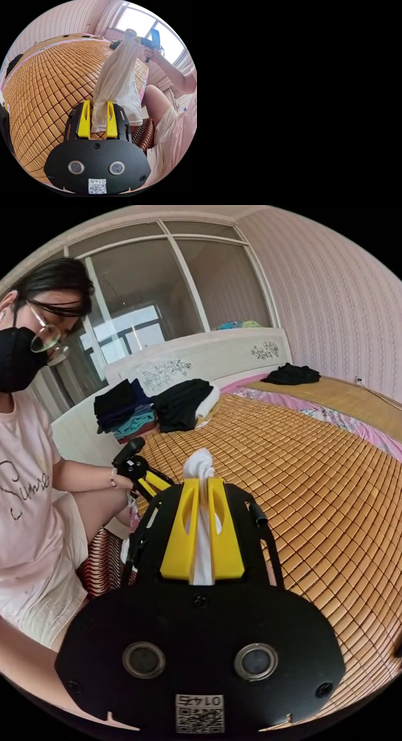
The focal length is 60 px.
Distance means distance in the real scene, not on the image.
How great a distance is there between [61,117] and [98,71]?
0.738ft

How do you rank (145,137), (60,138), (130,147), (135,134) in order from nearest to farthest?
(130,147) < (60,138) < (145,137) < (135,134)

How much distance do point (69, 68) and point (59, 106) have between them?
0.17 meters

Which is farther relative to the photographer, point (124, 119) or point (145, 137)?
point (145, 137)

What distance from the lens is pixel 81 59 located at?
10.09 inches

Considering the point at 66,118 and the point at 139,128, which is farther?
the point at 139,128

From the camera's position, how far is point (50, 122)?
114 mm

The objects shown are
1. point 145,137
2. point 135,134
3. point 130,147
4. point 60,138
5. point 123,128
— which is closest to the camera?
point 130,147

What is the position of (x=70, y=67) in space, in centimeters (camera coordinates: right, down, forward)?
(-12.9, -14.9, 21.3)

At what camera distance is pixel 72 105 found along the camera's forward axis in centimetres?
15.2

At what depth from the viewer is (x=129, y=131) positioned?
0.07 m

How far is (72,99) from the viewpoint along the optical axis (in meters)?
0.16

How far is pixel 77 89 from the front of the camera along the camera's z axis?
17.5cm

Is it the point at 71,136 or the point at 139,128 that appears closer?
the point at 71,136

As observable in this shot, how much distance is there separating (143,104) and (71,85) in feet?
1.57

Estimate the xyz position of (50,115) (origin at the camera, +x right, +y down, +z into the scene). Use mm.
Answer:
(-133, 42, 121)

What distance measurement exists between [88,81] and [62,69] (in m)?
0.14

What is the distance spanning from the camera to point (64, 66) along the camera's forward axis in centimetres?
20.7

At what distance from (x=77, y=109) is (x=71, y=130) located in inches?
1.48

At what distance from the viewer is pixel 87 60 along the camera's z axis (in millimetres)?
262

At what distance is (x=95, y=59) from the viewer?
28.7 centimetres

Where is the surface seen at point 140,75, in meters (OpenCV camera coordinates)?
(0.344, -0.211, 0.380)

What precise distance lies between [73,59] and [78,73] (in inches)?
5.38
